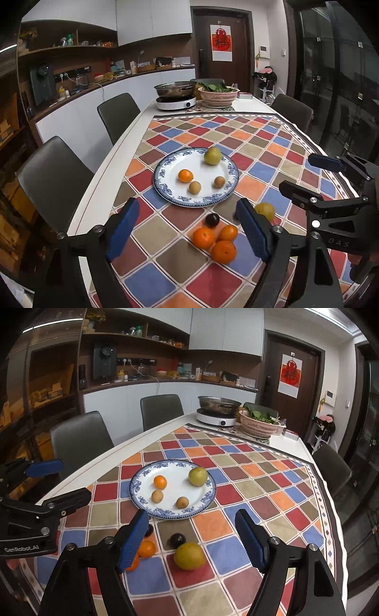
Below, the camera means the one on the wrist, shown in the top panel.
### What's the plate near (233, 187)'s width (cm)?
21.3 cm.

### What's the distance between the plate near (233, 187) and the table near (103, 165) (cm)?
41.3 cm.

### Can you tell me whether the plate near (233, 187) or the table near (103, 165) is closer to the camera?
The plate.

